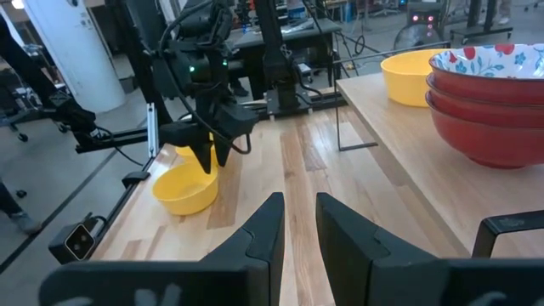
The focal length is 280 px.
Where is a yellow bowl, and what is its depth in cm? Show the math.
Location: (185, 188)
Edge pixels: (153, 188), (218, 188)
Apparent size = 218 - 153 = 65 px
Real size ≈ 11.6 cm
Distance from the camera = focal length · real size / apparent size = 280 · 11.6 / 65 = 50.0 cm
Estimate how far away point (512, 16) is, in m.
4.109
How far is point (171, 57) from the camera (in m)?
0.372
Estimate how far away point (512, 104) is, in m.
0.171
